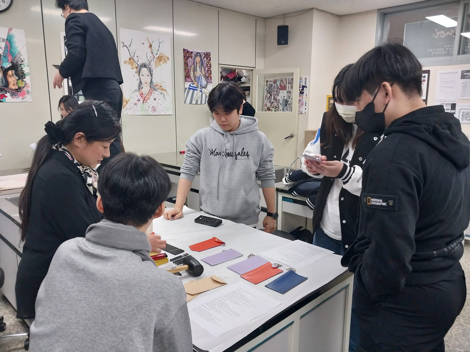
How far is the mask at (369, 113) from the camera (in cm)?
110.0
